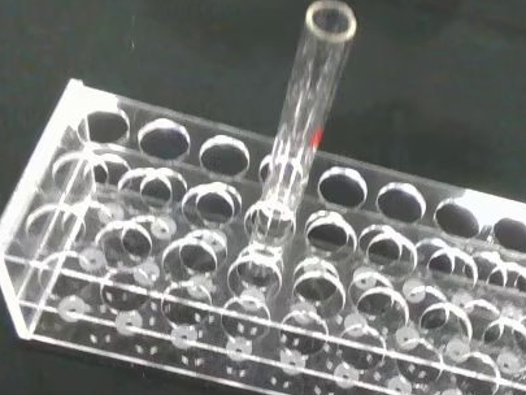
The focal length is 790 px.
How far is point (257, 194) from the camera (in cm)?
31.2
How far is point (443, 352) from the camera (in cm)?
32.1
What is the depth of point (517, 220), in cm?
32.1
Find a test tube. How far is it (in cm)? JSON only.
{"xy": [329, 30], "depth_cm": 24.9}
